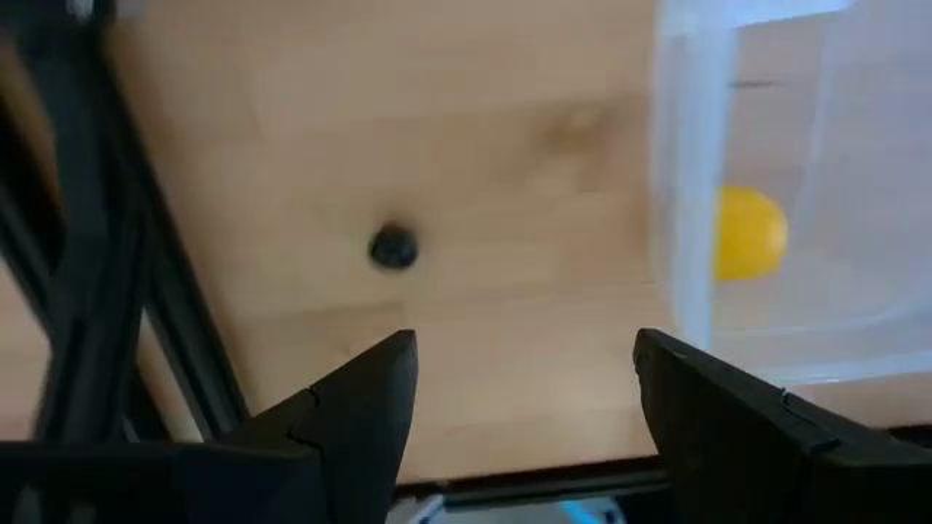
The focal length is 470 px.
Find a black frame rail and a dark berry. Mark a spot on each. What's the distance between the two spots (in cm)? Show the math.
Black frame rail: pixel (139, 312), depth: about 21.1 cm
Dark berry: pixel (391, 246), depth: about 23.1 cm
Offset across the image: about 11.5 cm
Depth offset = 23.1 - 21.1 = 2.0 cm
Total distance = sqrt(offset across the image^2 + depth offset^2) = sqrt(11.5^2 + 2.0^2) = 11.7 cm
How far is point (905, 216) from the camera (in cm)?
25.0
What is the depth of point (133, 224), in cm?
21.5
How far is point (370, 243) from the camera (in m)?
0.25
